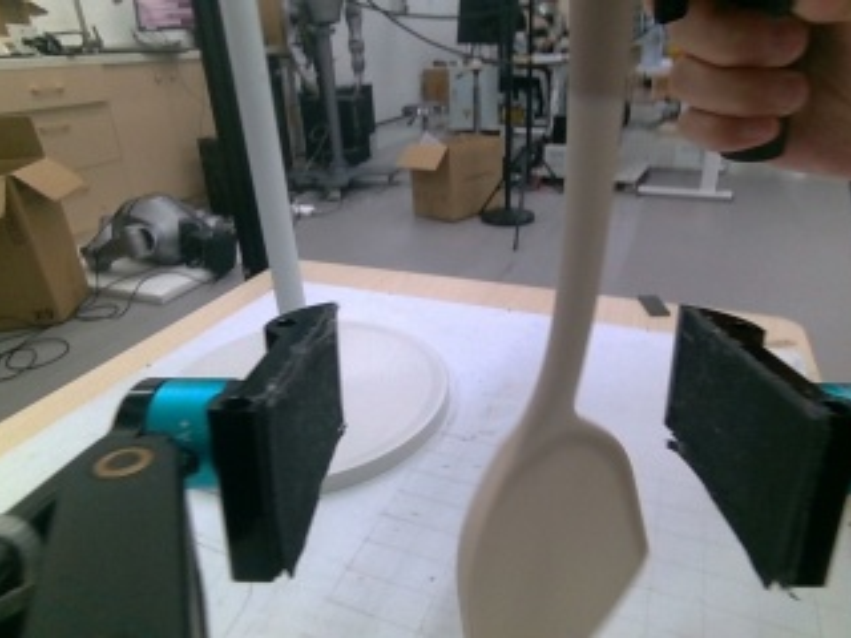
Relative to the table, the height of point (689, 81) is twenty-two centimetres.
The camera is twenty-four centimetres above the table.
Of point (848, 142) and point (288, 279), point (848, 142) is higher.
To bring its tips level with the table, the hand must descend eighteen centimetres.
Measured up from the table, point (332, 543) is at zero centimetres.
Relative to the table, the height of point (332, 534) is zero centimetres.
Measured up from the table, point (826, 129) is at twenty centimetres.
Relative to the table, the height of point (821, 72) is twenty-two centimetres.
